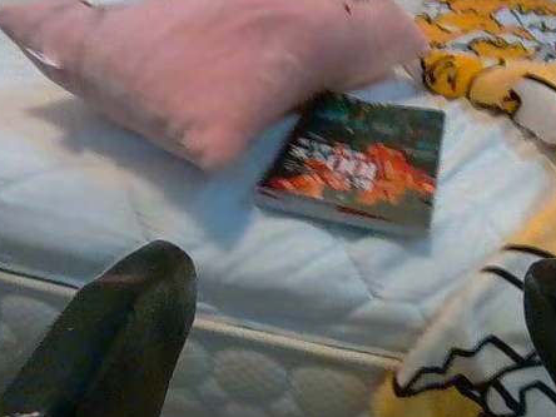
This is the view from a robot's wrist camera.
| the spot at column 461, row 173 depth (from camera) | 17.6 inches |
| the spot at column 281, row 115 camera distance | 17.6 inches |
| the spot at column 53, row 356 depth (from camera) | 2.5 inches |
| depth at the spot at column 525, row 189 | 16.8 inches |
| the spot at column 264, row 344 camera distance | 16.0 inches |
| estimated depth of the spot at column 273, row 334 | 15.9 inches |
